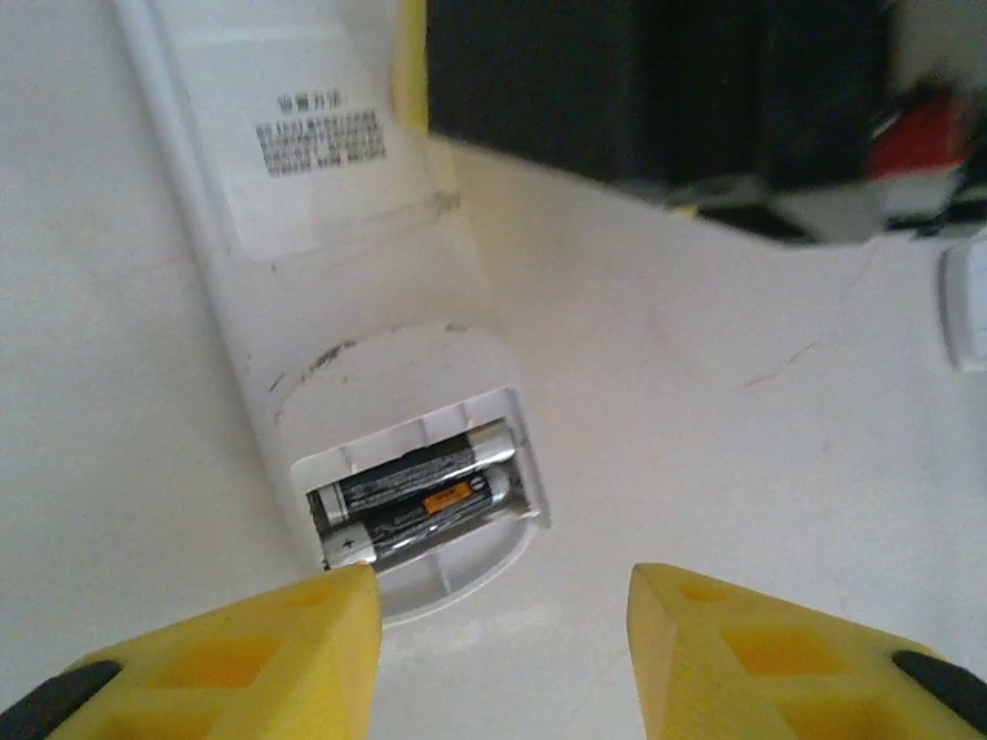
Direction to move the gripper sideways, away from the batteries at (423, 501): right.
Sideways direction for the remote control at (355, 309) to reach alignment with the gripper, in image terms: right.
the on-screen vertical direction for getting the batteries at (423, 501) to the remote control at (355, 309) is up
